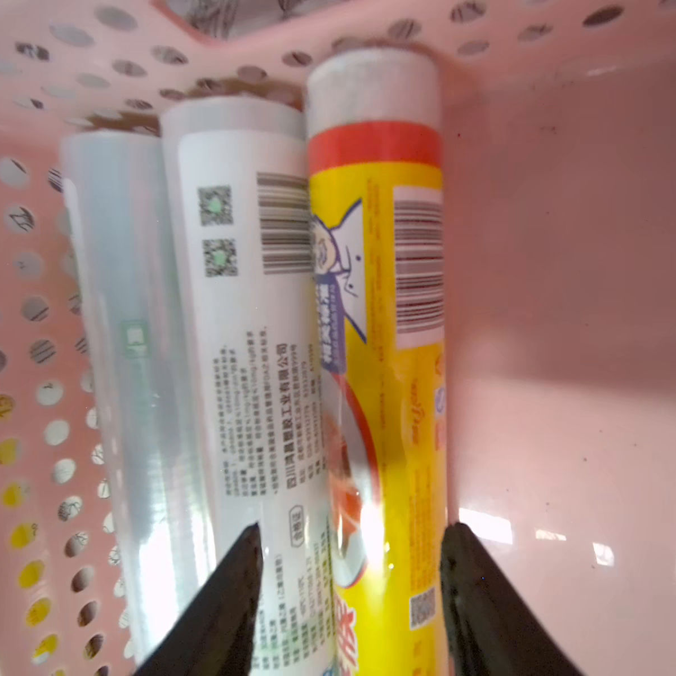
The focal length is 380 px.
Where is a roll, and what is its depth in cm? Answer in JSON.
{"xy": [373, 90], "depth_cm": 9.5}
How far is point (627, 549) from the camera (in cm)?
12.7
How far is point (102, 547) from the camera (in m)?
0.16
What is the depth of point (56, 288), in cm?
14.1
